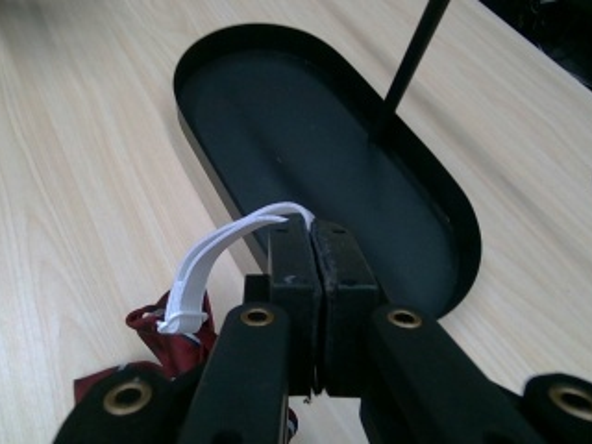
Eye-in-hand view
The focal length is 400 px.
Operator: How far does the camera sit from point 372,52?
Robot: Close to 415 mm.
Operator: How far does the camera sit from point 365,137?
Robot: Close to 351 mm.
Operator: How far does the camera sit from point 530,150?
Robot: Close to 379 mm.
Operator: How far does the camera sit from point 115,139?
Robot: Close to 313 mm.
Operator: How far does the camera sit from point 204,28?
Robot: Close to 397 mm.
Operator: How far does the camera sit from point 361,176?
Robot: Close to 329 mm.
